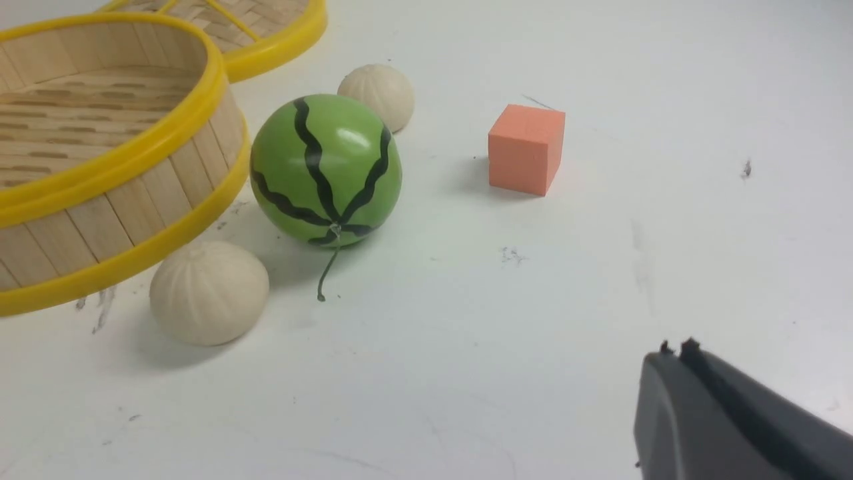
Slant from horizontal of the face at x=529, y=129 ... 2 degrees
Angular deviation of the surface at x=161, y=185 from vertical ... 5 degrees
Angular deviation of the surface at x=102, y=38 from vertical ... 2 degrees
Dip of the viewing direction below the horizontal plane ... 41 degrees
